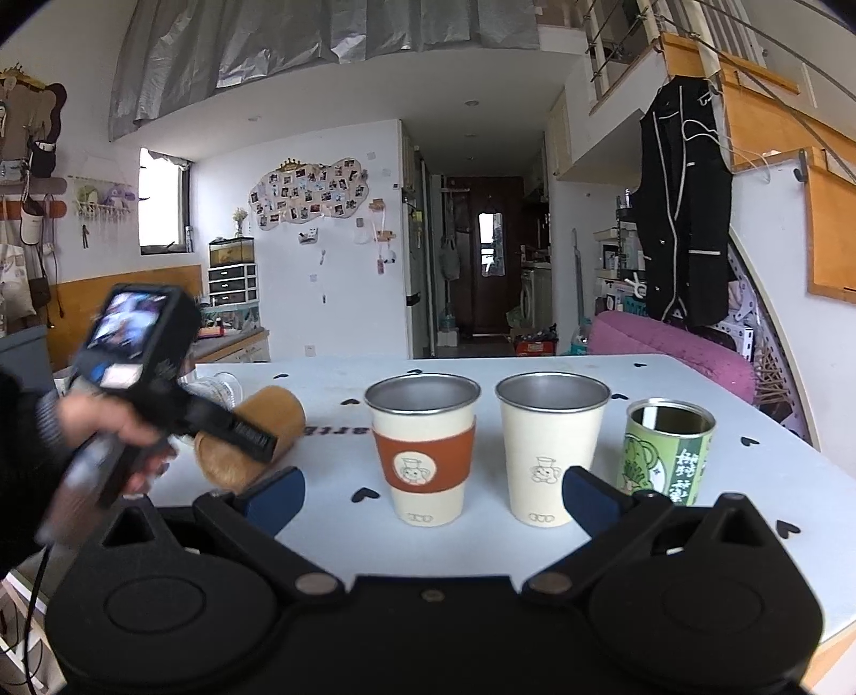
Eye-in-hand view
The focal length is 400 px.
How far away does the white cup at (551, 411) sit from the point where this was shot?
234 mm.
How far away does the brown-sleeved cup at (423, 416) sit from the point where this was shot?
244 mm.
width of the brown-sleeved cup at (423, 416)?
66 mm.
